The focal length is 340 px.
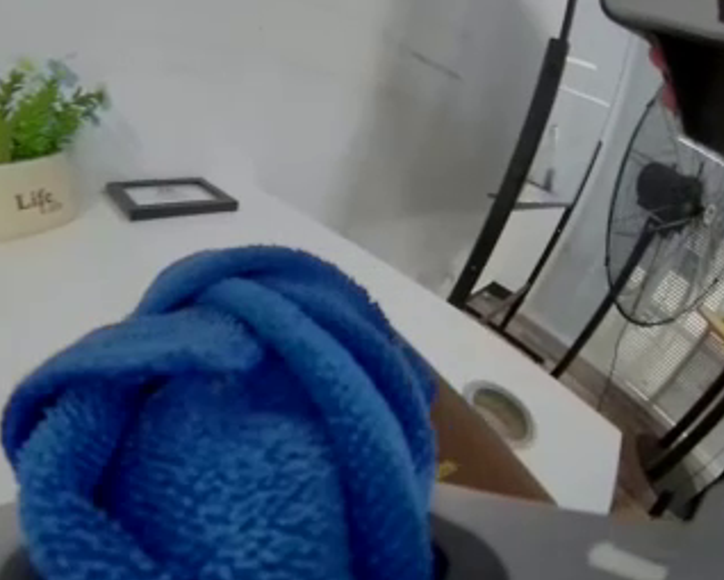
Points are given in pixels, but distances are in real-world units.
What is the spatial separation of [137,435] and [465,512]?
7.8 cm

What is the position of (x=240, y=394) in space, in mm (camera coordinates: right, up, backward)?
(-23, -21, -63)

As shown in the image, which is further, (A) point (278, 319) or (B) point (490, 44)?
(B) point (490, 44)

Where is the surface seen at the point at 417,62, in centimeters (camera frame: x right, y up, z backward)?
(15.6, 51.0, -74.0)

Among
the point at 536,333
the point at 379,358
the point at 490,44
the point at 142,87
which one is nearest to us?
the point at 379,358

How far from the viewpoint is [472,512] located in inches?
3.07

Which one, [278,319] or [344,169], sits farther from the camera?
[344,169]

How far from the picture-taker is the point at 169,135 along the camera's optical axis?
0.403 metres

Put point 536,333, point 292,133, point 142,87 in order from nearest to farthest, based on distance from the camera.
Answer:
1. point 142,87
2. point 292,133
3. point 536,333

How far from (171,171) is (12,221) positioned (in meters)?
0.257

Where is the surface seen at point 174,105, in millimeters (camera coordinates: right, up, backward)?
(-237, 260, -386)

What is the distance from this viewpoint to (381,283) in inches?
15.32

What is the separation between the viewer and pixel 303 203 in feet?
2.277

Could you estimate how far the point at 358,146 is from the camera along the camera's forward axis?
732 millimetres

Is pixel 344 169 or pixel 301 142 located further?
pixel 344 169

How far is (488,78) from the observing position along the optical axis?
1033 mm

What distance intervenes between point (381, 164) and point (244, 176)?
38.6 centimetres

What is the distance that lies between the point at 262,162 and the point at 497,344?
454 millimetres

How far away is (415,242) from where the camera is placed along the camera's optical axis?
3.914ft

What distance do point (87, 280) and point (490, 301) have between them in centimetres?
256.8

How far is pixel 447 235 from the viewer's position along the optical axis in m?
1.382

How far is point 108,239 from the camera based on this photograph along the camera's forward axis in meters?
0.278

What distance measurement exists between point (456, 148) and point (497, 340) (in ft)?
2.875
